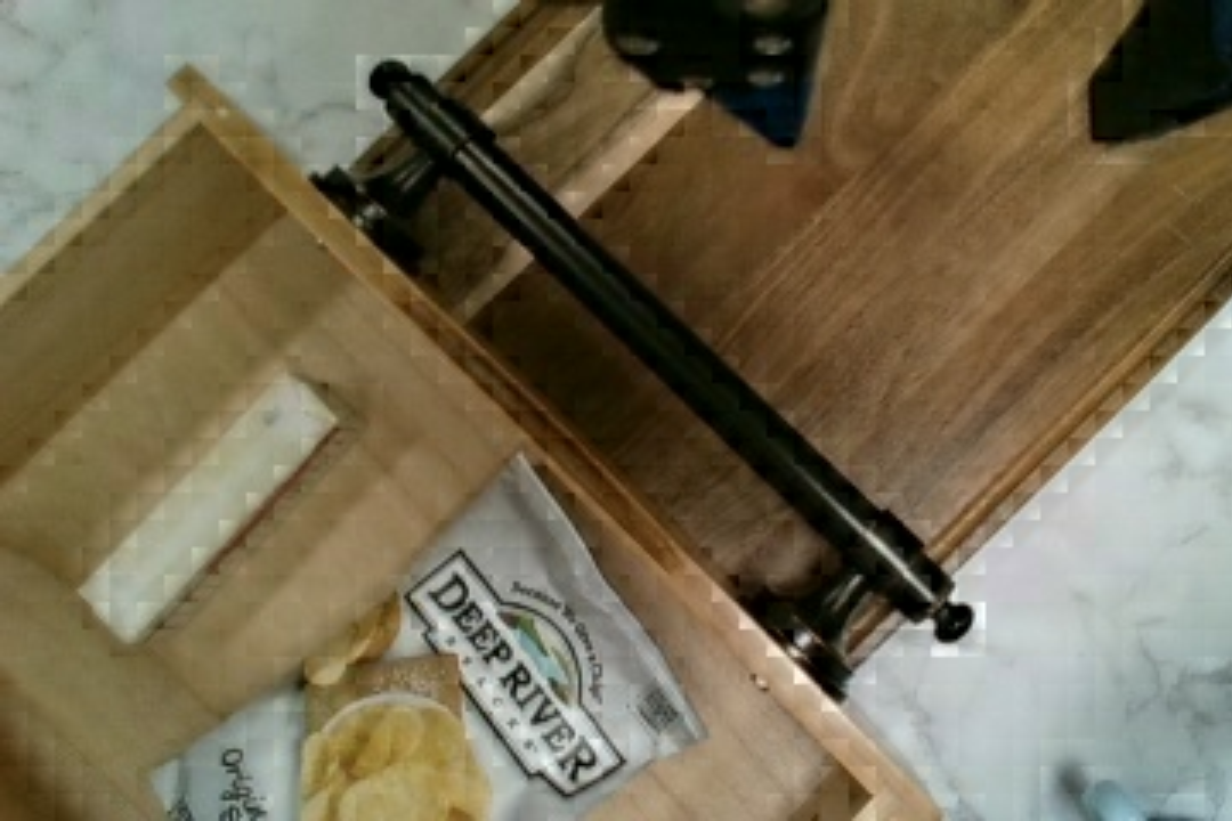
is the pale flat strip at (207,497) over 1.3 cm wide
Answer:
yep
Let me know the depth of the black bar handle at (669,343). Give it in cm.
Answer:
Close to 38.3 cm.
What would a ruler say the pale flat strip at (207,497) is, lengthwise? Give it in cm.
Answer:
close to 11.3 cm
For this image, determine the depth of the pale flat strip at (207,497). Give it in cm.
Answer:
Somewhere near 40.0 cm.
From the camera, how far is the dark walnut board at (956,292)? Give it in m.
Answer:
Depth: 0.453 m.
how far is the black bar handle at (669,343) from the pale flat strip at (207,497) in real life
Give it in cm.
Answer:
18.5 cm or so.
